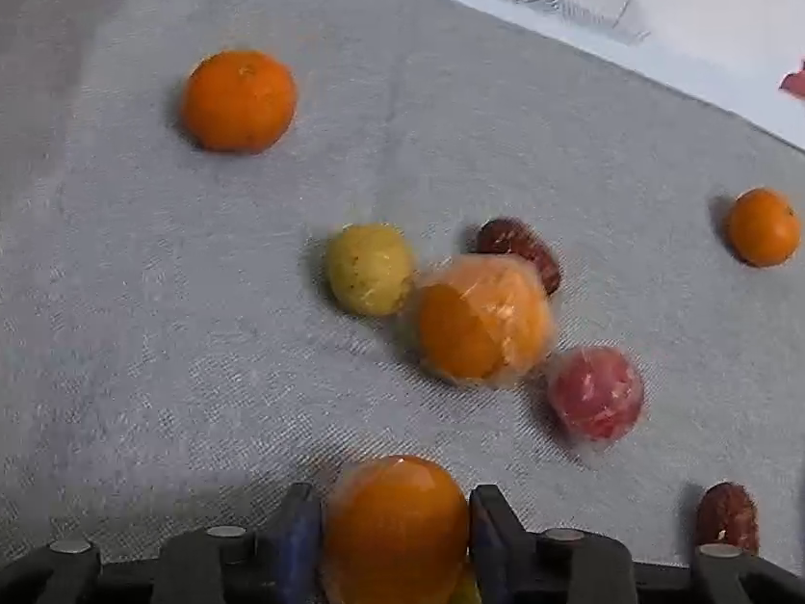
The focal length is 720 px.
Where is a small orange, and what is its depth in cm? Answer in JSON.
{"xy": [240, 94], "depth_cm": 22.0}
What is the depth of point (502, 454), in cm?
21.4
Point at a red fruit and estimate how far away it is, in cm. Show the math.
Position in the image: (593, 385)
Edges: (595, 346), (595, 441)
Apparent size = 441 - 346 = 95 px
Real size ≈ 3.0 cm
Distance from the camera = focal length × real size / apparent size = 720 × 3.0 / 95 = 22.7 cm
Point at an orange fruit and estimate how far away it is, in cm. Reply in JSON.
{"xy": [759, 224], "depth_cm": 30.8}
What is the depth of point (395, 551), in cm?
13.9
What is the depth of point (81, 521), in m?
0.159
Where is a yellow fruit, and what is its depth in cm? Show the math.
Position in the image: (369, 264)
Edges: (369, 224), (369, 315)
Apparent size = 315 - 224 = 91 px
Real size ≈ 2.7 cm
Distance from the camera = focal length × real size / apparent size = 720 × 2.7 / 91 = 21.4 cm
